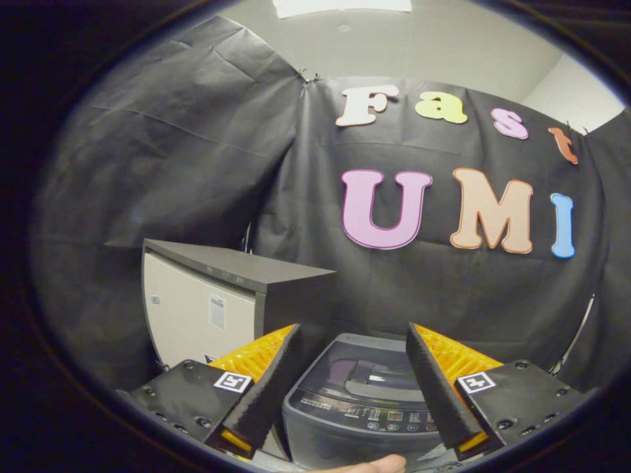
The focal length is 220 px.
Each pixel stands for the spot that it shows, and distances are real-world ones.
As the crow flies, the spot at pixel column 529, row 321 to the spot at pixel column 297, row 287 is 32.8 inches.
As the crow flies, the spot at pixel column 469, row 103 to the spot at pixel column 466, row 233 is 29.4 inches.
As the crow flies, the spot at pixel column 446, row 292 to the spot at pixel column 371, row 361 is 14.7 inches.
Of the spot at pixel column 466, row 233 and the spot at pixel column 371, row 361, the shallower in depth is the spot at pixel column 371, row 361.
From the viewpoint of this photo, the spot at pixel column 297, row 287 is 12.8 inches away.
